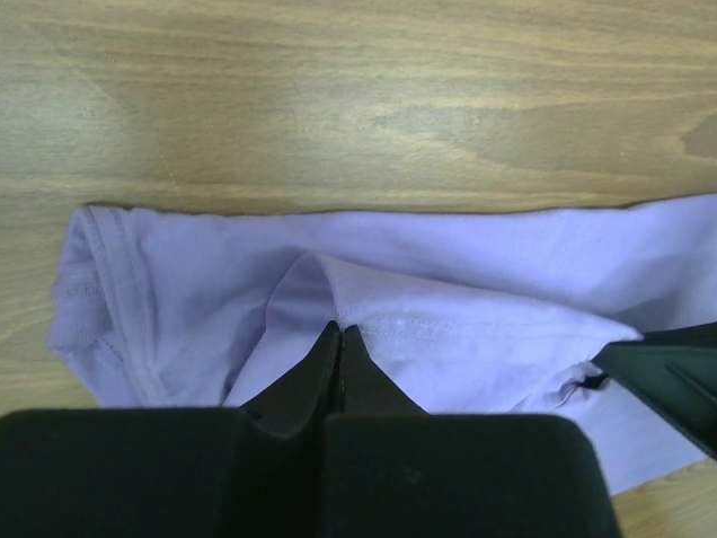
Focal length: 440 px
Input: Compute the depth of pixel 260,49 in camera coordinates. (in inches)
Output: 5.9
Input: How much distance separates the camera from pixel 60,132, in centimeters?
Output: 13.7
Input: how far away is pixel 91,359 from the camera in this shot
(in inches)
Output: 6.2
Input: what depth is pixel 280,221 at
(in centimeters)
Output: 17.1
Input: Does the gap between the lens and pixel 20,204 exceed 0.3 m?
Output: no
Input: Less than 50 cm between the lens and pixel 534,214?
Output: yes
